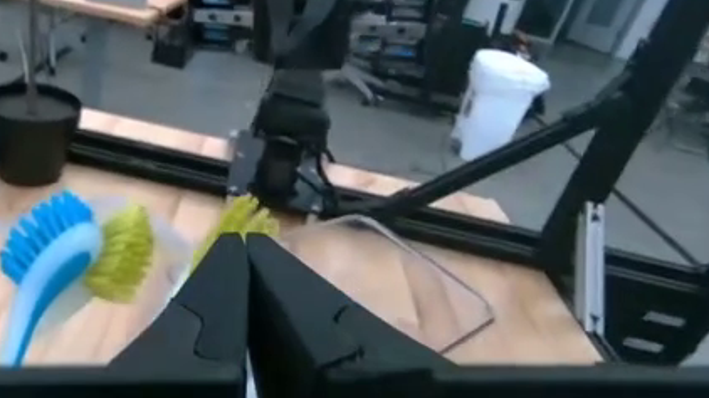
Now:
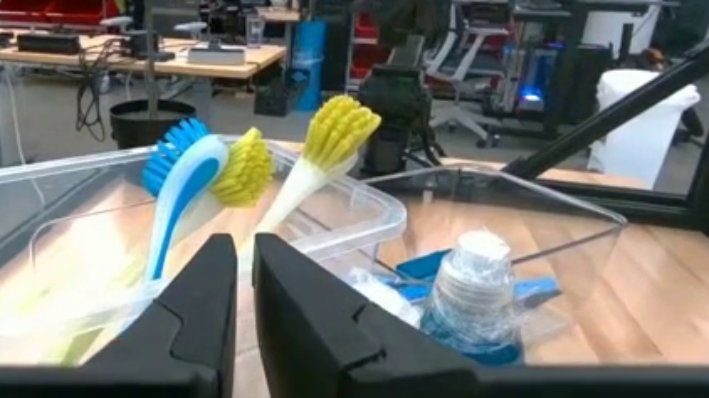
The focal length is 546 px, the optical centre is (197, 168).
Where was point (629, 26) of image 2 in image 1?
[504, 6]
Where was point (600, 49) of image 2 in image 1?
[478, 26]
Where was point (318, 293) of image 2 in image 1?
on the gripper
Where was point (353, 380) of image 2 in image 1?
on the gripper
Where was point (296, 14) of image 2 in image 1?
out of view
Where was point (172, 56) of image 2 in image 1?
out of view
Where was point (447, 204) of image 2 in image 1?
[331, 227]
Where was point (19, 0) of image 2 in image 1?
out of view
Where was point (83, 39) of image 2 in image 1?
out of view
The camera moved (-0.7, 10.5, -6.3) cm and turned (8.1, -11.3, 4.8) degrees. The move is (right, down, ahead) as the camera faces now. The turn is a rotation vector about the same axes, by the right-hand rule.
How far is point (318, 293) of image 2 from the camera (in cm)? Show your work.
Match in image 1: it moves with the camera, so can't triangulate
Depth ~ 7.8 cm
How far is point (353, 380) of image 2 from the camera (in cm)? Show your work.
Match in image 1: it moves with the camera, so can't triangulate
Depth ~ 5.7 cm
